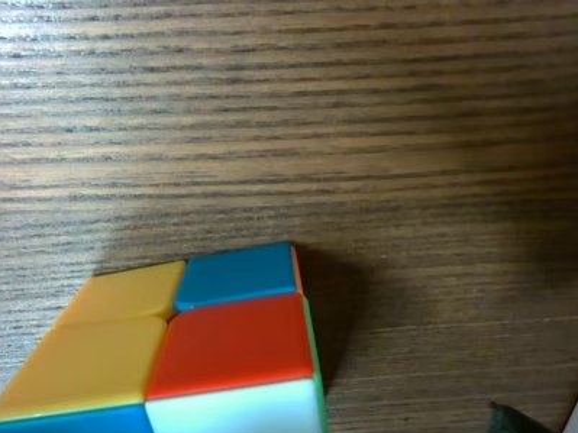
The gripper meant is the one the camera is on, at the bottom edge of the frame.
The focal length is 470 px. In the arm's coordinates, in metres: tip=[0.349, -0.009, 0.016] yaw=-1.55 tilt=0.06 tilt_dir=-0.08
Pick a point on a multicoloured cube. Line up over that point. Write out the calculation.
Multicoloured cube: at (155, 425)
Where the gripper would land: (272, 428)
Offset right in the image: about -0.018 m
Offset up in the image: about 0.020 m
Image right, in the arm's axes = (cos(yaw), sin(yaw)) = (cos(-1.55), sin(-1.55)) = (0.021, -1.000)
Image up, in the arm's axes = (-sin(yaw), cos(yaw)) = (1.000, 0.021)
Move = offset right * image right + offset up * image up = -0.018 * (0.021, -1.000) + 0.020 * (1.000, 0.021) = (0.020, 0.018) m
New position = tip + move = (0.349, -0.009) + (0.020, 0.018) = (0.369, 0.009) m
Distance to move = sqrt(0.020^2 + 0.018^2) = 0.027 m
Lined up before the move (within 0.02 m)? 0.027 >= 0.02, so no
